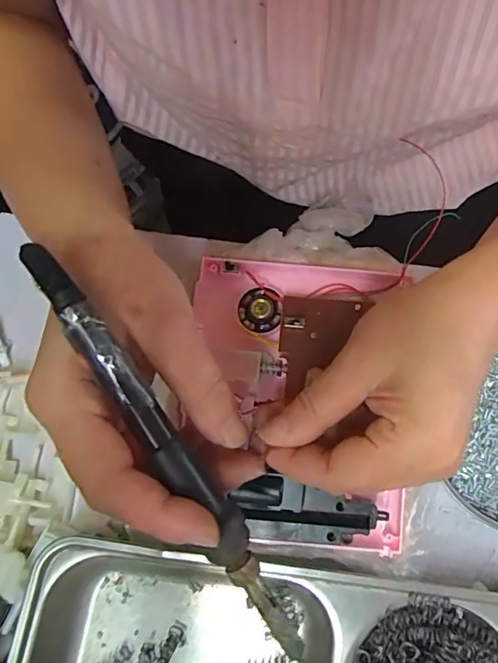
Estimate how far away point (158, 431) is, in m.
0.181
